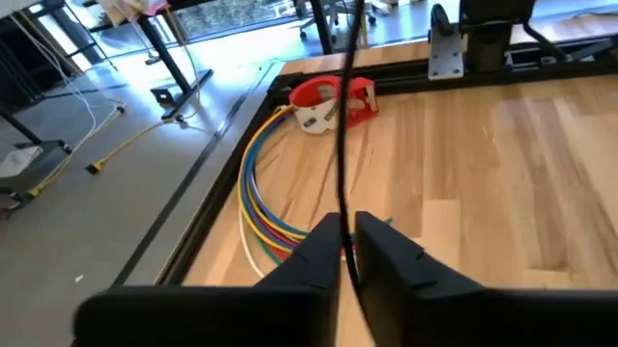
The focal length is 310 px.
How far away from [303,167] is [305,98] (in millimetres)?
126

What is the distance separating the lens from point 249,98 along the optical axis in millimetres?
2535

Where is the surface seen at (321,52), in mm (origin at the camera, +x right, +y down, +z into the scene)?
(80, -1083, 2715)

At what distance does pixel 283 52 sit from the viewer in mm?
2952

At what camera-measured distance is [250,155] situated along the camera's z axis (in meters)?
0.49

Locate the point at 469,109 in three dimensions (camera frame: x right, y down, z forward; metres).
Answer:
(0.227, -0.097, 0.447)

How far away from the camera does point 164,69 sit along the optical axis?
355.3cm

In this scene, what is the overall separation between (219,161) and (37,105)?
3368 mm

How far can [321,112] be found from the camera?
18.73 inches

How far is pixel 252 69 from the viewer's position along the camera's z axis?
9.563 ft

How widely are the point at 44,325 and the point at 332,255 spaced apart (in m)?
2.02

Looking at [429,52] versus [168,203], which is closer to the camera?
[429,52]

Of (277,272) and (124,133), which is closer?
(277,272)

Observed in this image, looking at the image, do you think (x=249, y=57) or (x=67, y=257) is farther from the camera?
(x=249, y=57)

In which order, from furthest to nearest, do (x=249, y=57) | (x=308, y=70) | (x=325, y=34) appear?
(x=249, y=57)
(x=325, y=34)
(x=308, y=70)

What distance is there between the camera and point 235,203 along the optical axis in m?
0.45

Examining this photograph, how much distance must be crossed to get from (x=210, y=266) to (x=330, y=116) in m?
0.27

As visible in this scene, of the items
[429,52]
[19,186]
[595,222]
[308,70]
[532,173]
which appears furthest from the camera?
[19,186]

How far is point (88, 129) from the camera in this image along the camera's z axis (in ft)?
9.78

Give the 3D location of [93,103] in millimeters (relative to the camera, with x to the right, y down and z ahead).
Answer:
(-2417, -809, 3416)

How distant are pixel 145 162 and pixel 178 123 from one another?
0.46m

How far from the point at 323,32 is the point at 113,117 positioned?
2.27 metres

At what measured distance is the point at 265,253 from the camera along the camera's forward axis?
374 mm
